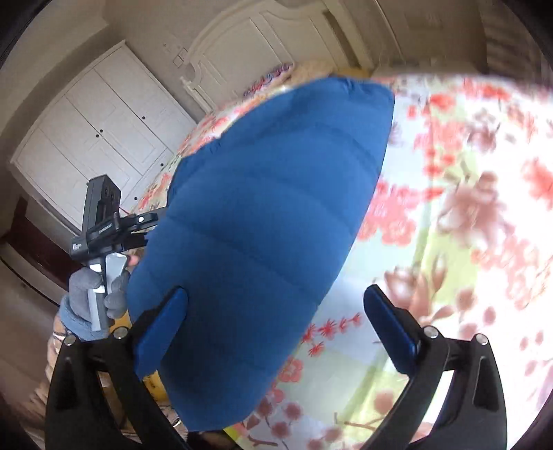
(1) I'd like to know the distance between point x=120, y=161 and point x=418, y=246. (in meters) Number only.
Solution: 2.180
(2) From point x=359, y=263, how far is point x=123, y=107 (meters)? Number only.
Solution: 2.246
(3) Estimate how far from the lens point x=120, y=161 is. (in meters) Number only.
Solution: 1.526
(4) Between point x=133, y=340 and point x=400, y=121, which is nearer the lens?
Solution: point x=133, y=340
